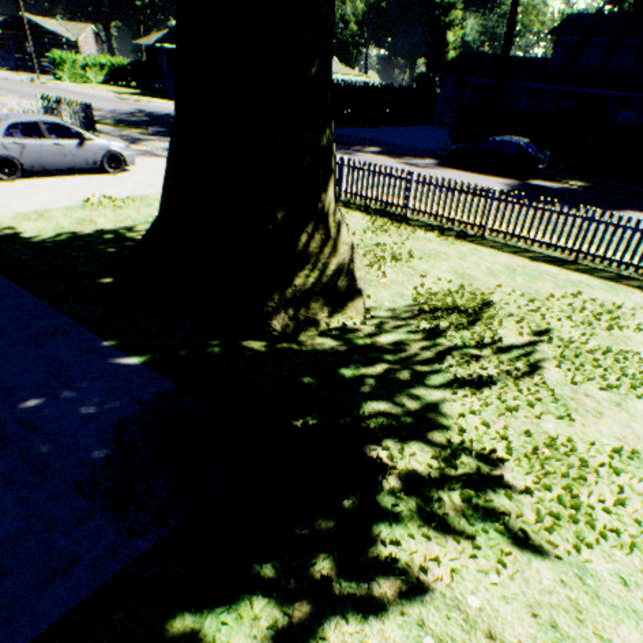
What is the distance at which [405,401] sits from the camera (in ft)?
18.2

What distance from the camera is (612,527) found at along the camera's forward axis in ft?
12.8

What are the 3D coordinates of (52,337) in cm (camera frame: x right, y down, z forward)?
(-377, 26, 637)

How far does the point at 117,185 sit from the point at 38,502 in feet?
40.6

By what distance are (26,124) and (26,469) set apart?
12990 mm

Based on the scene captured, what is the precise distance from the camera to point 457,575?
3.46m

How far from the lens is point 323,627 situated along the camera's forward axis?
3063mm

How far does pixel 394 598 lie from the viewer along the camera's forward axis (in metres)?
3.27

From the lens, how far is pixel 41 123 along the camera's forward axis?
13868 mm

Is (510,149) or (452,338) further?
(510,149)

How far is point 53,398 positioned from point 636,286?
11565 millimetres

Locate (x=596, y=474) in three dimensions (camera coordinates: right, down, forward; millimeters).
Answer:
(3071, 1719, 4565)

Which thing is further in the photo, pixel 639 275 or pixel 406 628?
pixel 639 275

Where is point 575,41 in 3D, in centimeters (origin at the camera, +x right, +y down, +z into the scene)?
(2176, -2351, 3828)

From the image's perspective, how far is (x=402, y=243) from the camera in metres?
11.2

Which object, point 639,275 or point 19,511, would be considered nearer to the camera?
point 19,511

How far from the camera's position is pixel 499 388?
5.88 metres

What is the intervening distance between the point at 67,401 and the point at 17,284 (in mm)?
3753

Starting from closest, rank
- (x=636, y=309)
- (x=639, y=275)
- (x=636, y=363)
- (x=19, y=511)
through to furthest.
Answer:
(x=19, y=511)
(x=636, y=363)
(x=636, y=309)
(x=639, y=275)

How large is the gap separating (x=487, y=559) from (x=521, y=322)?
16.9 feet

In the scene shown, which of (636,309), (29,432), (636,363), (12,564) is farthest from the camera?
(636,309)

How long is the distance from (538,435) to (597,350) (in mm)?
2962

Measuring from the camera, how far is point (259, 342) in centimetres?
660
